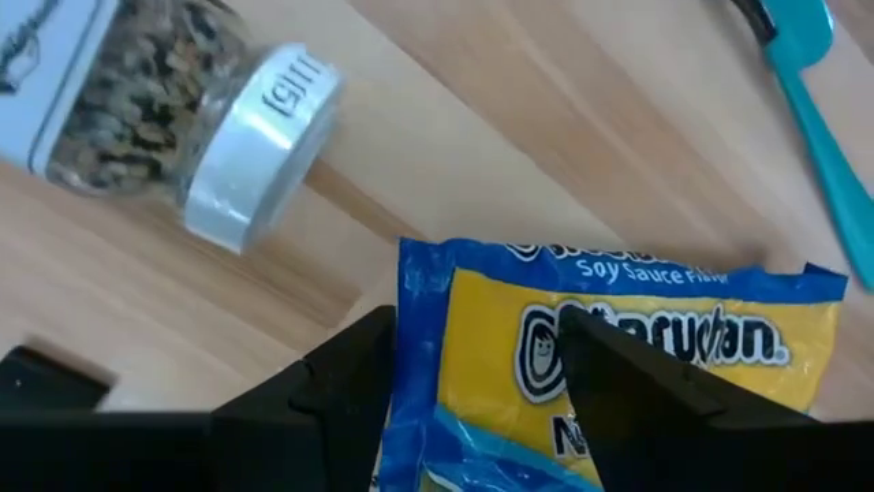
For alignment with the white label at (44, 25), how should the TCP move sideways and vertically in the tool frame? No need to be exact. 7 centimeters to the left and 6 centimeters up.
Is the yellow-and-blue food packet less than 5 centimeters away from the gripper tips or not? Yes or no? Yes.
